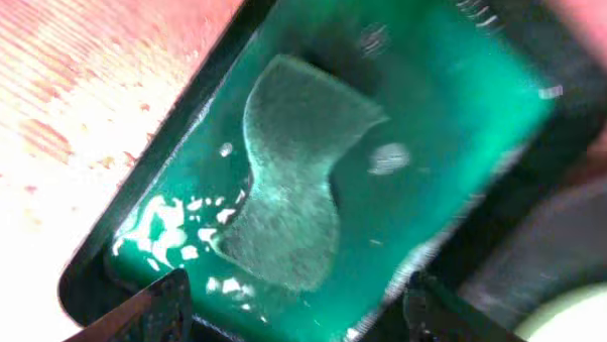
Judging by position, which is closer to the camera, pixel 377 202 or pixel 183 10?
pixel 183 10

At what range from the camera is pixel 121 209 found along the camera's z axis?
18.6 centimetres

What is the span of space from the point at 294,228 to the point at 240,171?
0.050 meters

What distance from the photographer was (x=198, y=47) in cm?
17.8

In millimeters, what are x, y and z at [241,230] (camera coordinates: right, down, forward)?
(-39, 37, 203)

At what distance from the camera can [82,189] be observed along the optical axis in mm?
189

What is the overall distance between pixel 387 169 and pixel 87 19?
0.187m

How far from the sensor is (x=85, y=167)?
18.7cm

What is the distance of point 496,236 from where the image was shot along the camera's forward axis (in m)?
0.194

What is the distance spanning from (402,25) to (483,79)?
60 mm

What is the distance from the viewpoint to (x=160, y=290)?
76mm

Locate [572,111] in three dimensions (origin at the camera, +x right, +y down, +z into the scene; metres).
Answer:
(0.155, -0.034, 0.189)

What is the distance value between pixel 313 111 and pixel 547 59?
136mm

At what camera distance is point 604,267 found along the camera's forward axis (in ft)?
0.805

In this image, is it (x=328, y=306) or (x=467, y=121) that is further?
(x=328, y=306)

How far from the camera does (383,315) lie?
0.229 m

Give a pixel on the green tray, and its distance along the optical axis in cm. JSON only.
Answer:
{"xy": [458, 101], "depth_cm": 19.9}

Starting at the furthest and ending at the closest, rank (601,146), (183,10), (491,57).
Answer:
(601,146) → (491,57) → (183,10)
